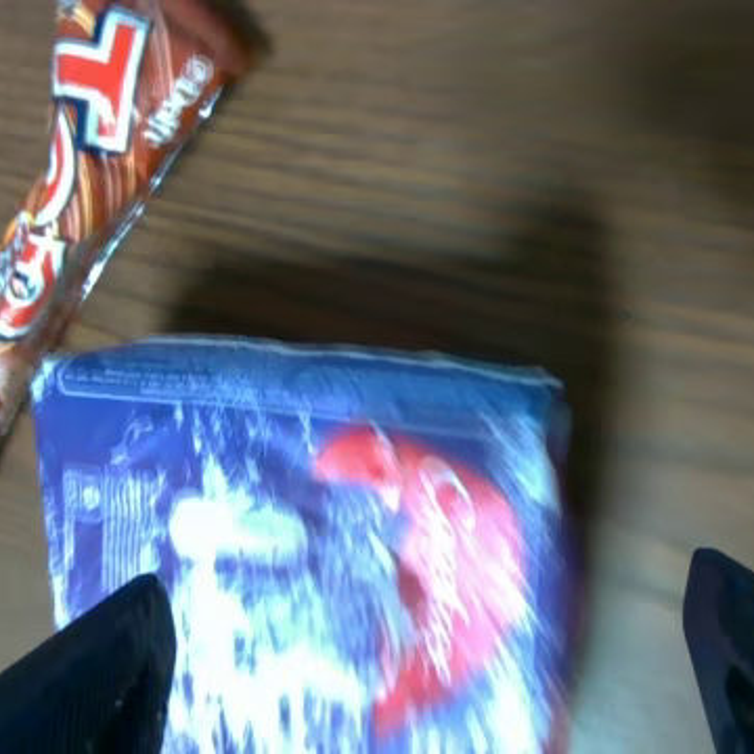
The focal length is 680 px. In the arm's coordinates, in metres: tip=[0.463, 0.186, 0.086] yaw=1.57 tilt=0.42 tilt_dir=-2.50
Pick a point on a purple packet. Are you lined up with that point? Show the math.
Purple packet: pixel (317, 480)
Going straight down, the gripper lands at: (454, 550)
Error right in the picture ≈ -0.026 m
Error up in the picture ≈ 0.011 m
Picture right, in the arm's axes = (cos(yaw), sin(yaw)) = (cos(1.57), sin(1.57)) = (0.001, 1.000)
Picture up, in the arm's axes = (-sin(yaw), cos(yaw)) = (-1.000, 0.001)
Move = error right × picture right + error up × picture up = -0.026 × (0.001, 1.000) + 0.011 × (-1.000, 0.001) = (-0.011, -0.026) m
New position = tip + move = (0.463, 0.186) + (-0.011, -0.026) = (0.452, 0.160) m
Distance to move = √((-0.011)² + (-0.026)²) = 0.028 m
Lined up (within 0.02 m)? 0.028 ≥ 0.02, so no
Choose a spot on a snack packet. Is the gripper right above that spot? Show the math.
Snack packet: pixel (149, 53)
Going straight down, the gripper lands at: (454, 550)
Error right in the picture ≈ -0.080 m
Error up in the picture ≈ 0.104 m
Picture right, in the arm's axes = (cos(yaw), sin(yaw)) = (cos(1.57), sin(1.57)) = (0.001, 1.000)
Picture up, in the arm's axes = (-sin(yaw), cos(yaw)) = (-1.000, 0.001)
Move = error right × picture right + error up × picture up = -0.080 × (0.001, 1.000) + 0.104 × (-1.000, 0.001) = (-0.104, -0.080) m
New position = tip + move = (0.463, 0.186) + (-0.104, -0.080) = (0.359, 0.106) m
Distance to move = √((-0.104)² + (-0.080)²) = 0.131 m
Lined up (within 0.02 m)? 0.131 ≥ 0.02, so no
